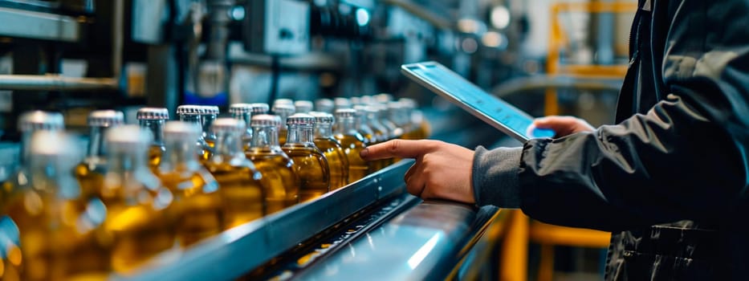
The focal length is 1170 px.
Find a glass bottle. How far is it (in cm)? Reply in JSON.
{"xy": [135, 201], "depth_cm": 108.5}
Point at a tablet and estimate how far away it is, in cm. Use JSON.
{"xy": [474, 100], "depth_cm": 164.2}
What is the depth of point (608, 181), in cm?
142.0
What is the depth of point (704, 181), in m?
1.405
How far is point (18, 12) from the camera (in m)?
1.768
